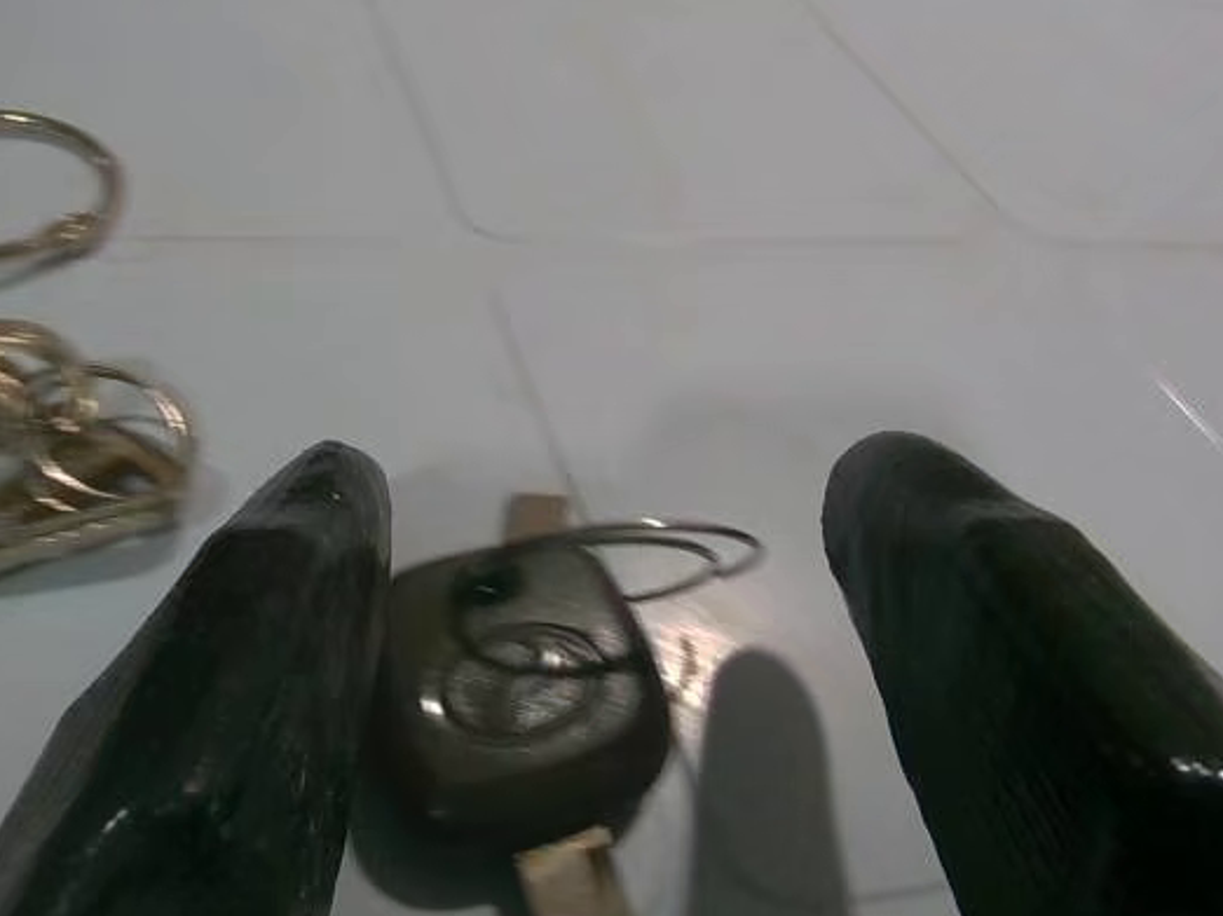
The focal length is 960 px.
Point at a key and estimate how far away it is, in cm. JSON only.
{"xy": [525, 734], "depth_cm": 9.2}
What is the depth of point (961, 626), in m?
0.07
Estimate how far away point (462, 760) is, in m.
0.09
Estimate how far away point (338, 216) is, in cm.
16.2
